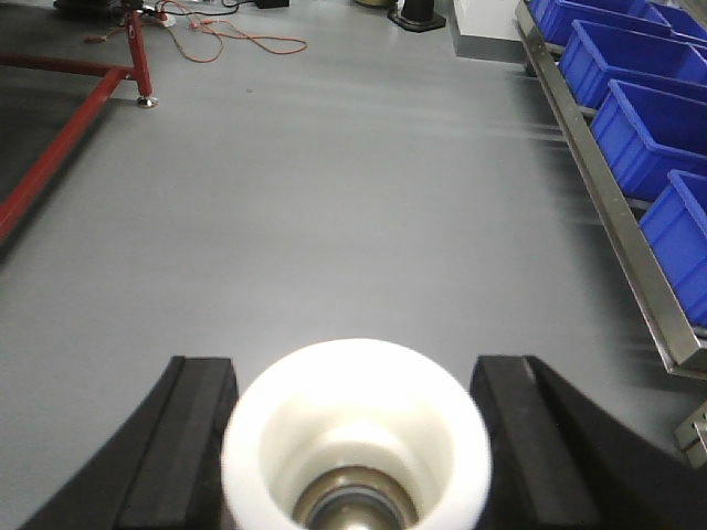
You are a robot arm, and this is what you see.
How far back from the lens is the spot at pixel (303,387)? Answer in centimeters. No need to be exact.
12

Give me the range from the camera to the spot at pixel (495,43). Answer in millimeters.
2613

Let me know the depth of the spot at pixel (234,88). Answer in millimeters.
2264

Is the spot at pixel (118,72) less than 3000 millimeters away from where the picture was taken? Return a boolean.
True

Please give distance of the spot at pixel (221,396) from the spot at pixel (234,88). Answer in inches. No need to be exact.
91

